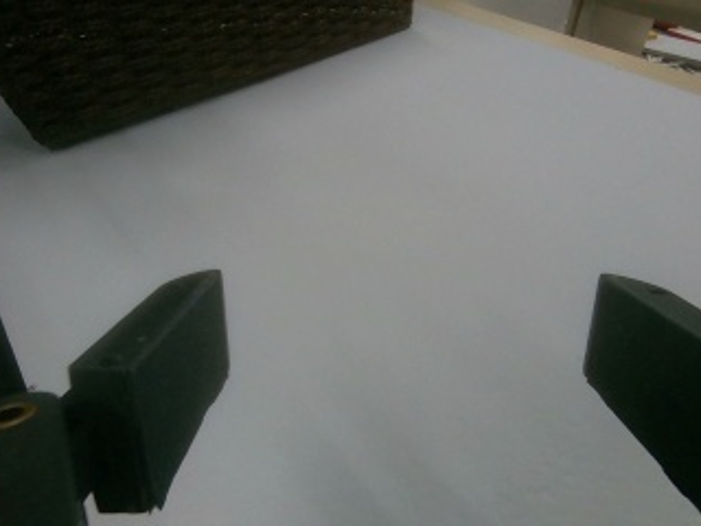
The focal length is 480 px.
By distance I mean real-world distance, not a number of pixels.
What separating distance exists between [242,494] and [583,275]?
0.627ft

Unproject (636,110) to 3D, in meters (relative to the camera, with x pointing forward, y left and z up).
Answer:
(0.362, -0.222, 0.118)

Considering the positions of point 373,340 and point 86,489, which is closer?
point 86,489

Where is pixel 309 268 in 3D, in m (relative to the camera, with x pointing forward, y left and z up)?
(0.253, 0.021, -0.003)

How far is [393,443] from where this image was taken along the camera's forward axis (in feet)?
0.604

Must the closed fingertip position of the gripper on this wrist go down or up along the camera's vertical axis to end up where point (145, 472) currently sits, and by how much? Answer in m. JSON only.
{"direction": "down", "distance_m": 0.021}

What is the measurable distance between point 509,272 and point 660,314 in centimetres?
17.0

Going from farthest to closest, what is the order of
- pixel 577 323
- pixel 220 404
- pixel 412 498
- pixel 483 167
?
pixel 483 167 > pixel 577 323 > pixel 220 404 > pixel 412 498

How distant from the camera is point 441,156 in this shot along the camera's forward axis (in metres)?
0.324

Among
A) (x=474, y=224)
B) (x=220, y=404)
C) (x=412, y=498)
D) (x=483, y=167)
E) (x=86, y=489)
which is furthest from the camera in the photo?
(x=483, y=167)

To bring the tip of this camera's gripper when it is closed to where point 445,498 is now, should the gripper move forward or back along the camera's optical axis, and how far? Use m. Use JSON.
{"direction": "forward", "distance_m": 0.057}

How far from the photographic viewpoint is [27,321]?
0.775 feet

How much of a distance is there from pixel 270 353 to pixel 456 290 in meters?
0.096

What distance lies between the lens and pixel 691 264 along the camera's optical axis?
0.804ft

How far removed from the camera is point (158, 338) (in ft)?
0.240

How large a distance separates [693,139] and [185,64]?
0.378 meters

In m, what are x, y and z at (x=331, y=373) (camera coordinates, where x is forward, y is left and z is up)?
(0.208, 0.008, -0.048)

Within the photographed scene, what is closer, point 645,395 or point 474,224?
point 645,395

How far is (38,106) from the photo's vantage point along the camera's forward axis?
1.056ft

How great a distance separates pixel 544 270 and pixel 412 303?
0.241ft

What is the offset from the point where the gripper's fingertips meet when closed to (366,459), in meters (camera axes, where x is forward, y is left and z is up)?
(0.068, 0.005, -0.066)

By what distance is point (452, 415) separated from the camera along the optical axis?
7.52 inches

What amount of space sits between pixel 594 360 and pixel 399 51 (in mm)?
421

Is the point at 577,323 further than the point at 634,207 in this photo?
No

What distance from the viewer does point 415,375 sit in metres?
0.205

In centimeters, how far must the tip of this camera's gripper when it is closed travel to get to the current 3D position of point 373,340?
11.0

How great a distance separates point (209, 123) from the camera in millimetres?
365
